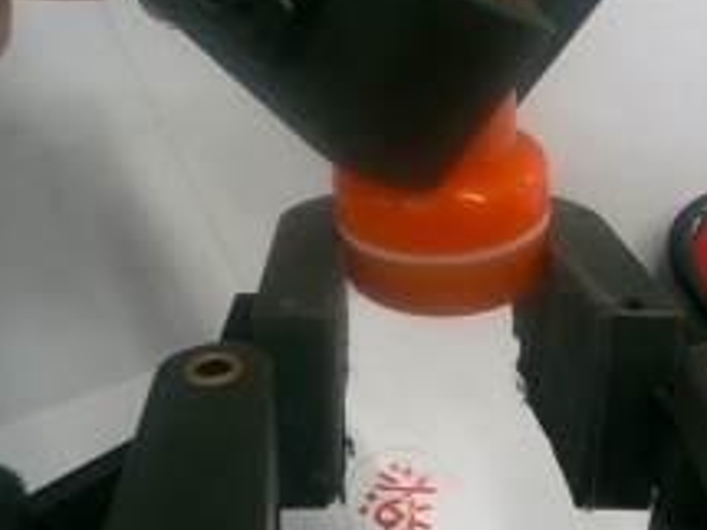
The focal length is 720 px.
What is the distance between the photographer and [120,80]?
0.251m

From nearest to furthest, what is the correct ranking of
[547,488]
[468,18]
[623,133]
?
1. [468,18]
2. [547,488]
3. [623,133]

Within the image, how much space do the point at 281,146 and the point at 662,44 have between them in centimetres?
15.4

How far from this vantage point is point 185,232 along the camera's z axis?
0.204 meters

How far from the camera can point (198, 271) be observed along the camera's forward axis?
194 millimetres

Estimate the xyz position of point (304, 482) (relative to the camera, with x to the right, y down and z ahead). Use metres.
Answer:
(-0.005, 0.022, 0.074)

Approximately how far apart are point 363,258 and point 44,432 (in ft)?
0.397

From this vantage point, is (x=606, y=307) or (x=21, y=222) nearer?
(x=606, y=307)

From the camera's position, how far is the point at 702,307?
0.169m

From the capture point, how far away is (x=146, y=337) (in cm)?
18.1

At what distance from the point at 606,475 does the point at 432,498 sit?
8.2 cm

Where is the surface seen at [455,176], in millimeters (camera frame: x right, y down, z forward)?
(10, -9, 68)

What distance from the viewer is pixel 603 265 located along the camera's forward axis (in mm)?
75

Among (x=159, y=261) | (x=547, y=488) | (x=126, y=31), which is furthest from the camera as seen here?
(x=126, y=31)

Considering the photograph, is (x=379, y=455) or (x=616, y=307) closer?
(x=616, y=307)

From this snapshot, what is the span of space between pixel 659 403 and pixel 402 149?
3.5 centimetres

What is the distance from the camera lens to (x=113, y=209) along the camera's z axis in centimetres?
21.1

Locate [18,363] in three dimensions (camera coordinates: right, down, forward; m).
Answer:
(-0.081, 0.024, 0.177)

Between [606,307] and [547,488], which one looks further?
[547,488]

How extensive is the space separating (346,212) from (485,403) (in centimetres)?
10.5

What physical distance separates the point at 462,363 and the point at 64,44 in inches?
7.72

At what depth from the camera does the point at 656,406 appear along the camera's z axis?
0.070m

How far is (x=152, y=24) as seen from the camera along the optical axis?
0.905 ft
